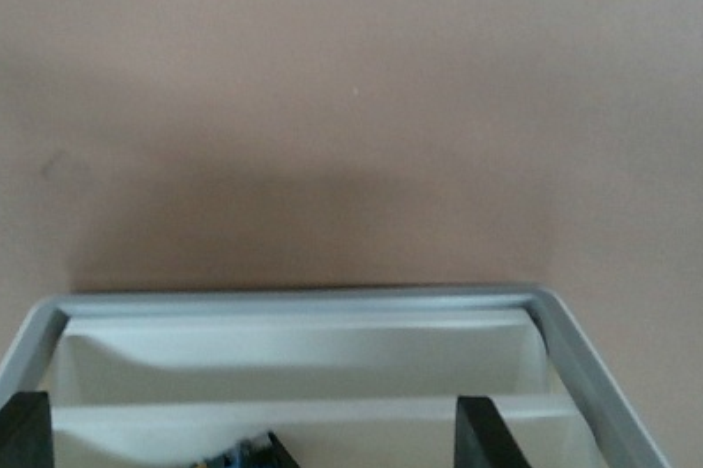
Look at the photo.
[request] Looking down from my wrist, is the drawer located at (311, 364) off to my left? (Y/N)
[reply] N
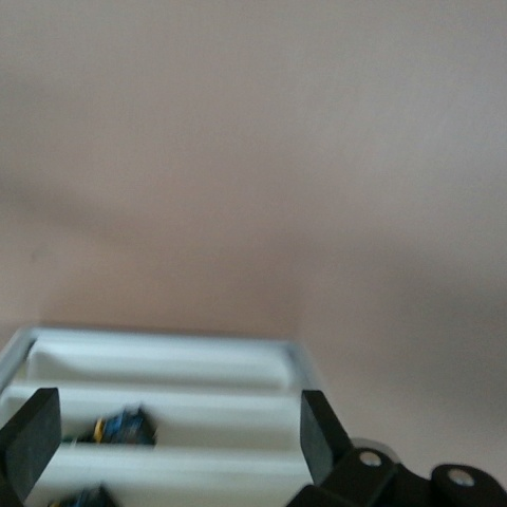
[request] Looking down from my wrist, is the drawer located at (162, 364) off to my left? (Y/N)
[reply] Y
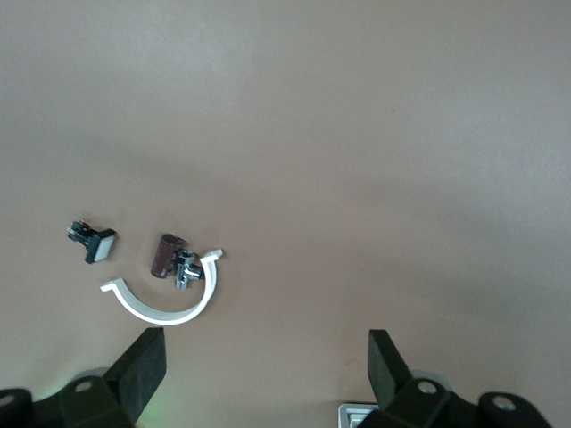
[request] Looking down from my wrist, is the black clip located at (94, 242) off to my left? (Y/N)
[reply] Y
